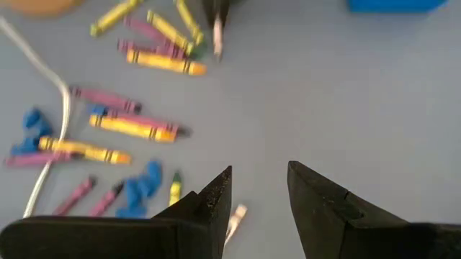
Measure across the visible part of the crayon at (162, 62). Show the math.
Real size ≈ 9.2 cm
Edges: (127, 55), (206, 71)
Size in pixels = sqrt((206 - 127)^2 + (71 - 55)^2) = 81 px
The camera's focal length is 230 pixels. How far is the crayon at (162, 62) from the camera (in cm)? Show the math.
Depth = focal length * real size / size in pixels = 230 * 9.2 / 81 = 26.1 cm
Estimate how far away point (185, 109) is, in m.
0.24
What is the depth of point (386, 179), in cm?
20.8
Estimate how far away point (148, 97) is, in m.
0.25
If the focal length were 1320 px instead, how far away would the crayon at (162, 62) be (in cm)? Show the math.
Depth = focal length * real size / size in pixels = 1320 * 9.2 / 81 = 149.9 cm
